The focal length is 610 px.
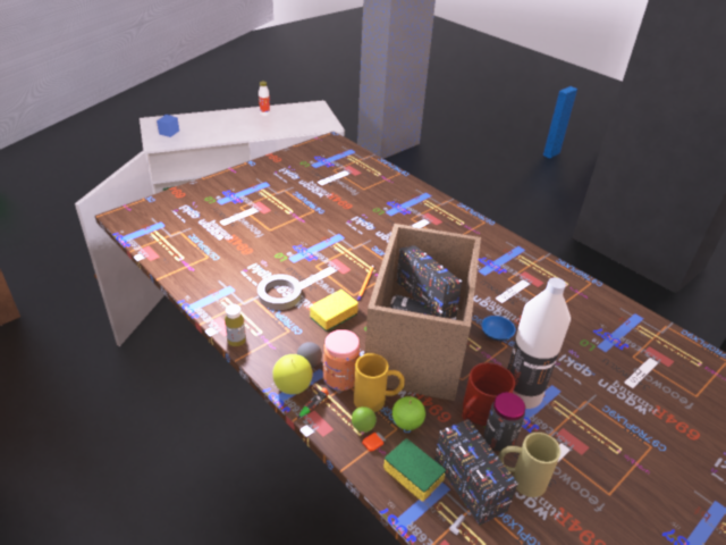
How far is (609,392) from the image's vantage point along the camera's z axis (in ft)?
4.394

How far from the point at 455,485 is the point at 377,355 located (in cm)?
28.9

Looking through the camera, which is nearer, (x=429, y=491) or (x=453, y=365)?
(x=429, y=491)

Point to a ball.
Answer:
[363, 419]

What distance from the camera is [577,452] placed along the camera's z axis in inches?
47.82

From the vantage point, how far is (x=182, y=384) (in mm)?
2468

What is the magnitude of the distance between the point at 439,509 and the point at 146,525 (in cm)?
129.8

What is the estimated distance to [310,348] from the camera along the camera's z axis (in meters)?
1.326

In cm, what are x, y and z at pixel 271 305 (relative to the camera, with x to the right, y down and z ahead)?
(-22.3, 8.2, 149.0)

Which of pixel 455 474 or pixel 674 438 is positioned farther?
pixel 674 438

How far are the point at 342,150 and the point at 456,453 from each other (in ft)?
4.315

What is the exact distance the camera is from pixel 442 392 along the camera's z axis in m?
1.292

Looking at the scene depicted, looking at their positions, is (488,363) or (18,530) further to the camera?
(18,530)

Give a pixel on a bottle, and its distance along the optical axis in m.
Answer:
(235,326), 1.357 m

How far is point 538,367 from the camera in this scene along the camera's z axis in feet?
3.977

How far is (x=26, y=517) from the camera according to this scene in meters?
2.009

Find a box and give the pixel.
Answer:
(429, 282)

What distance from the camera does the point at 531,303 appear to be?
3.854 ft

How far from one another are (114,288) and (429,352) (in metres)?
1.695

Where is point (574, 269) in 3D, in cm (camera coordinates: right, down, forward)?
(57.9, -0.8, 167.4)
